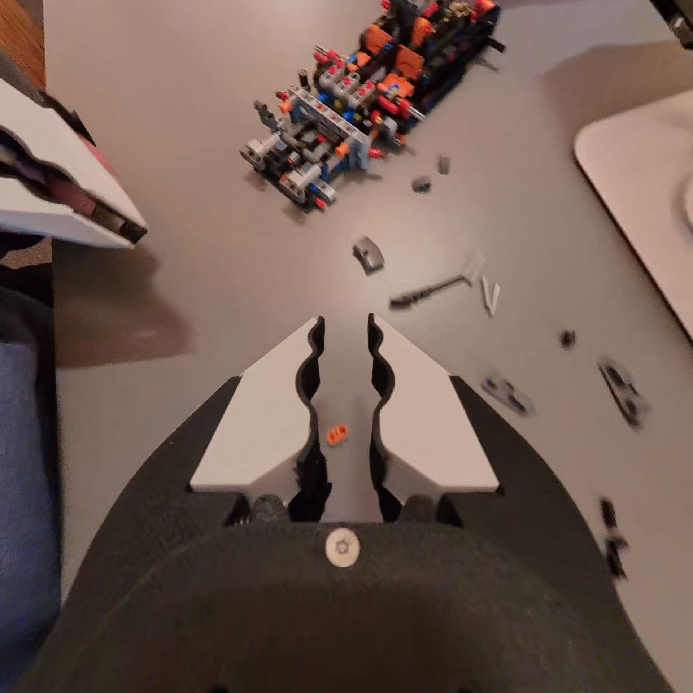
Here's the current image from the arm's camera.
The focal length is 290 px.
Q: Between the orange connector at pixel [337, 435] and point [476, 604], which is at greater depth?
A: the orange connector at pixel [337, 435]
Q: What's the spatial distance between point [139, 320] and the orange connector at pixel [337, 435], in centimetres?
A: 18.0 cm
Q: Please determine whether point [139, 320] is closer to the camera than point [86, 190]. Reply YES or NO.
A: NO
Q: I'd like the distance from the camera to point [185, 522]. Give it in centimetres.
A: 5.6 cm
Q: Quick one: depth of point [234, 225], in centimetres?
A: 24.5 cm
